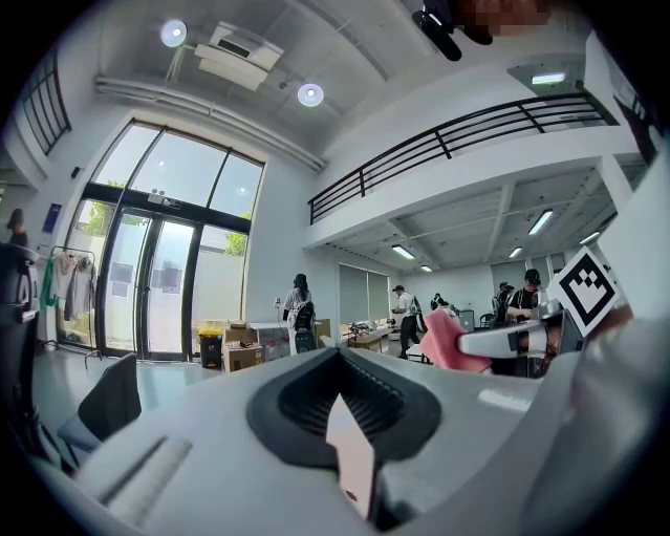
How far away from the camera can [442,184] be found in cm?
158.7

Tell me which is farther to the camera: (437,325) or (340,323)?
(340,323)

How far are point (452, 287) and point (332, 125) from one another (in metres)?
6.273

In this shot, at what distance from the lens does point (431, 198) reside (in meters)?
1.718

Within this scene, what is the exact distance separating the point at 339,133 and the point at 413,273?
17.331 ft

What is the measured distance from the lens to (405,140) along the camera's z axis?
7.140 feet

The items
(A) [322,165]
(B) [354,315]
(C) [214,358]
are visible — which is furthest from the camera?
(B) [354,315]

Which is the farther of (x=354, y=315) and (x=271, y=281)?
(x=354, y=315)

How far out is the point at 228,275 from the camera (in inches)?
98.97

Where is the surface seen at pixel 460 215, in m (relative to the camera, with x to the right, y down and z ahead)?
(2.241, -0.949, 2.320)

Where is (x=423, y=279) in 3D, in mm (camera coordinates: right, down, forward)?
(3348, 431, 5560)

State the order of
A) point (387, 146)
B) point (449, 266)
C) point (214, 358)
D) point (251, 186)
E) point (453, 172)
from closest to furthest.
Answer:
point (453, 172)
point (214, 358)
point (387, 146)
point (251, 186)
point (449, 266)

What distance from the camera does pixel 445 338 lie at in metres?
0.166

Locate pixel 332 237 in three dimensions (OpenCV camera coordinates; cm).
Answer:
(-3.9, -56.4, 289.9)

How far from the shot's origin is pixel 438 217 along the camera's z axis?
8.147ft

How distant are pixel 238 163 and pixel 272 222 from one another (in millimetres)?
1659

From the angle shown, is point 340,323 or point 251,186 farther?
point 340,323

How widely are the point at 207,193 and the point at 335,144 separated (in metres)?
2.944

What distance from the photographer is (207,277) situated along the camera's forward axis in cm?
225.9

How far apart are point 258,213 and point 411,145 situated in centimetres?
300.3

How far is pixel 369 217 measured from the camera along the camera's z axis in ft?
7.473

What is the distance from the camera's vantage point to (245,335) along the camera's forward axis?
2.025 m

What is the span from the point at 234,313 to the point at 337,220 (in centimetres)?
245.1
